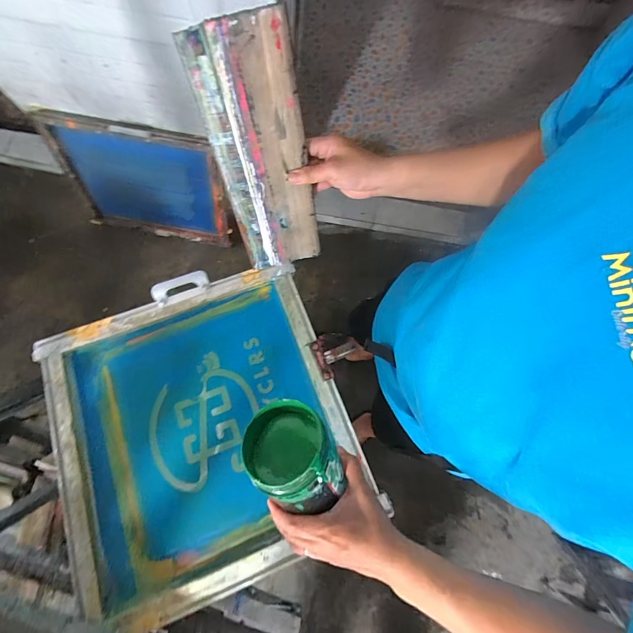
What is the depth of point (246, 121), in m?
0.456
